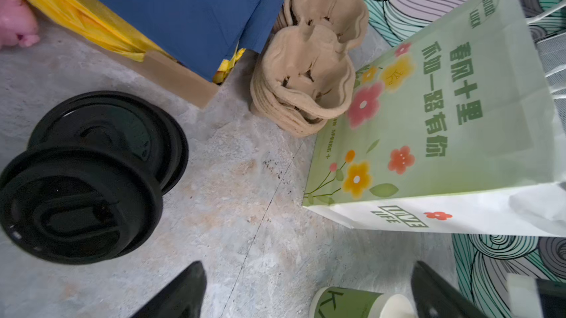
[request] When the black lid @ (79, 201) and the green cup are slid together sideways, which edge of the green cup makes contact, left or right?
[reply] left
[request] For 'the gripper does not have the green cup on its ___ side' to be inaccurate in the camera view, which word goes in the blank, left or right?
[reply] right
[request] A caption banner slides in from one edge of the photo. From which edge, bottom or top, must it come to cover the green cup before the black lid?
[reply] bottom
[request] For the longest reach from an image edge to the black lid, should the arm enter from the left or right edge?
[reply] right
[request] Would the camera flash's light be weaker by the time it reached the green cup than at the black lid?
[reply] yes
